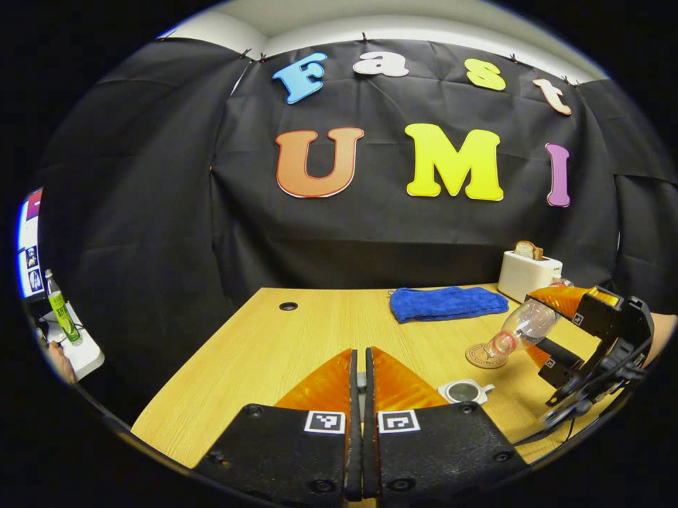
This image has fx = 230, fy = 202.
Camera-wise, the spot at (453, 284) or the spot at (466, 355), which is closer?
spot at (466, 355)

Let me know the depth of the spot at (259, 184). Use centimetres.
71.5

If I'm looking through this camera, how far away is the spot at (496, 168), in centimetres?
57.5

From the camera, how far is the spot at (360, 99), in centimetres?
64.9

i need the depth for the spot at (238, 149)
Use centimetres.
69.7

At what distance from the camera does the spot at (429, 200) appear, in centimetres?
65.4

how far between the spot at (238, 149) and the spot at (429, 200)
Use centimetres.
71.0

